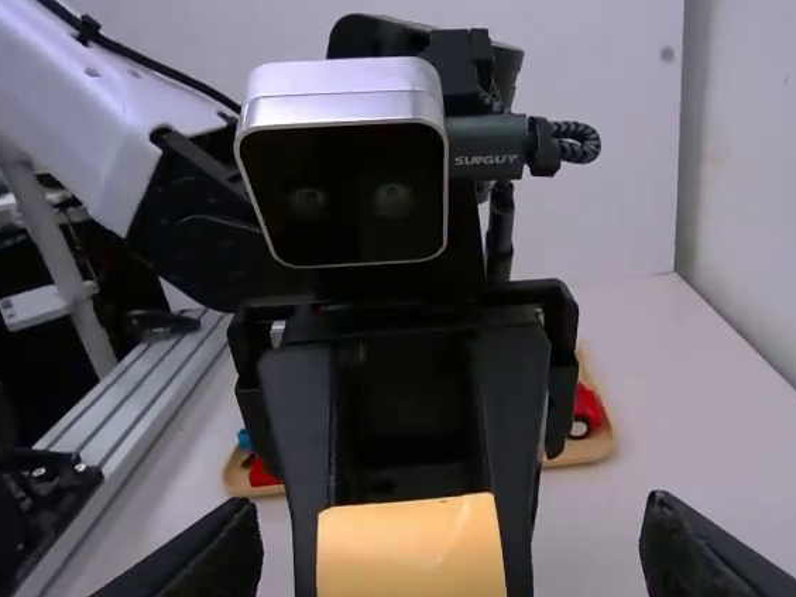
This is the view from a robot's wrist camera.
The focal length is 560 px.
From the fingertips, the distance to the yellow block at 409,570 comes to 10 millimeters.
